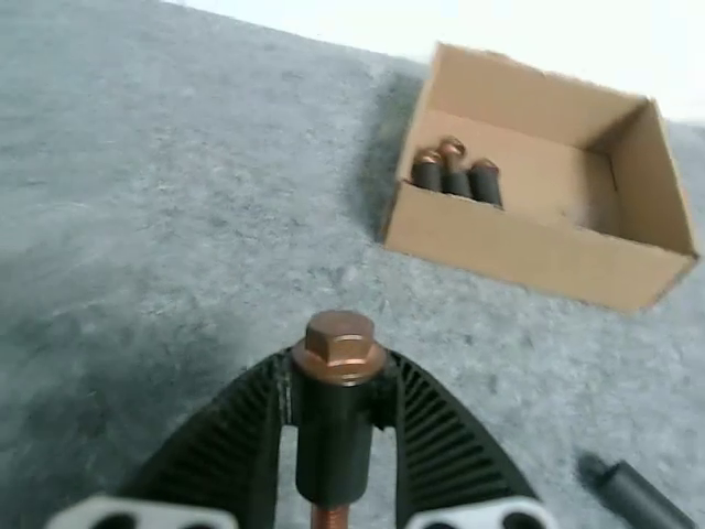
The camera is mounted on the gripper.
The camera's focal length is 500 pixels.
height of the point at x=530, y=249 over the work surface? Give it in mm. It's 29 millimetres up.
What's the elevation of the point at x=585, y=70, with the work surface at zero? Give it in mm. It's 24 millimetres up.
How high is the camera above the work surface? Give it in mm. The camera is at 201 millimetres.
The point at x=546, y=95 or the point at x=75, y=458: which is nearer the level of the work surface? It's the point at x=75, y=458.
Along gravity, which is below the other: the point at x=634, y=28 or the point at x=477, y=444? The point at x=634, y=28 is lower.
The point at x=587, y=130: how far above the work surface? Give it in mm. It's 15 millimetres up.
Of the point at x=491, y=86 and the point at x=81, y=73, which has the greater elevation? The point at x=491, y=86 is higher.
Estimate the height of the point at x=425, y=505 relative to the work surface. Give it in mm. Its height is 119 millimetres.
